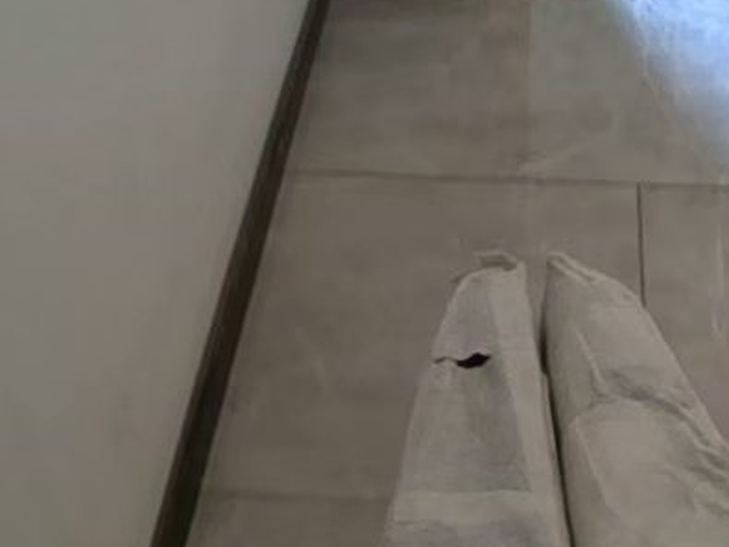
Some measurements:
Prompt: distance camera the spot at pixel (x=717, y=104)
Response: Approximately 1311 mm.

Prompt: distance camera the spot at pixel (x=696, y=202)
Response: Approximately 1196 mm.

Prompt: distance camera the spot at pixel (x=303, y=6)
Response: Approximately 1383 mm.

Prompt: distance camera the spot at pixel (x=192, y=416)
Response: Approximately 980 mm.

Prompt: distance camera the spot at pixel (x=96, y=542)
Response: Approximately 767 mm.

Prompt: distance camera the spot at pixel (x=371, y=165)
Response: Approximately 1272 mm.

